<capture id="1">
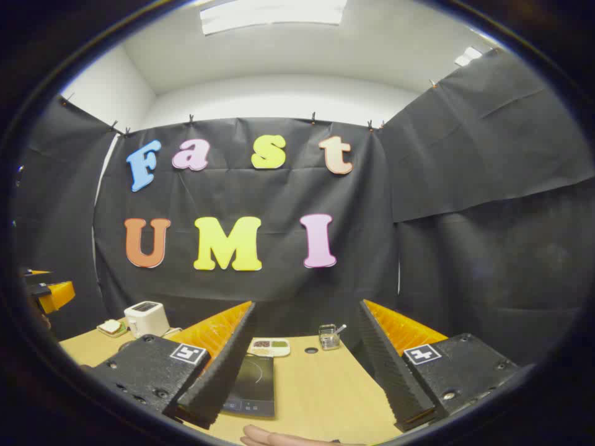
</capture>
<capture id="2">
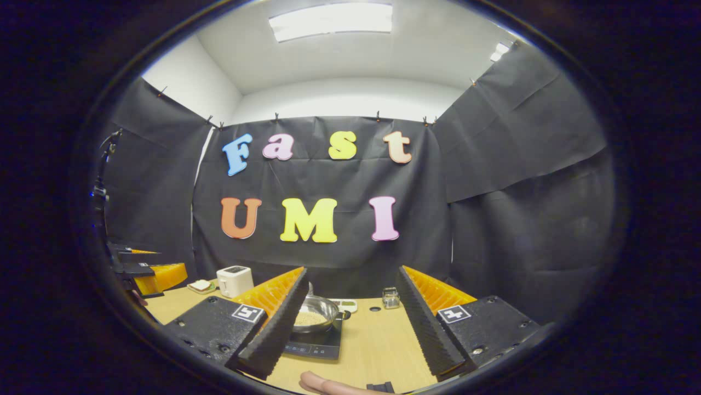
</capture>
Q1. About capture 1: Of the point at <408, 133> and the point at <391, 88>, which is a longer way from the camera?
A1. the point at <391, 88>

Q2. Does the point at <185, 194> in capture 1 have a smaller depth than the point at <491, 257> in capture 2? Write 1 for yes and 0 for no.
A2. 0

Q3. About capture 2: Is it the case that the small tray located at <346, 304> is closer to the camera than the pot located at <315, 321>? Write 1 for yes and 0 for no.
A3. 0

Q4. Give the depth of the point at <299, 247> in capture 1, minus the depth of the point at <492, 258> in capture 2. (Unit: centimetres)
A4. 40.1 centimeters

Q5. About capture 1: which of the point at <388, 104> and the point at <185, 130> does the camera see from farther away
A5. the point at <388, 104>

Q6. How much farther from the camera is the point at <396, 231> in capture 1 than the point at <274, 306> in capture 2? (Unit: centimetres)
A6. 91.1 centimeters

